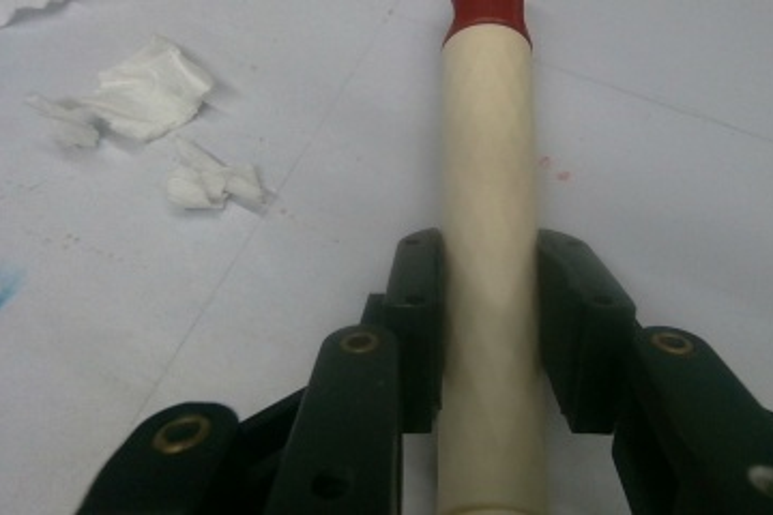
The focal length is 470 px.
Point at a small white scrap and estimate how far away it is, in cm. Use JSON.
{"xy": [202, 183], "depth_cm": 12.4}
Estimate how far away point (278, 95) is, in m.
0.135
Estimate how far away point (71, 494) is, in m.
0.097
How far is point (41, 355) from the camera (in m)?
0.107
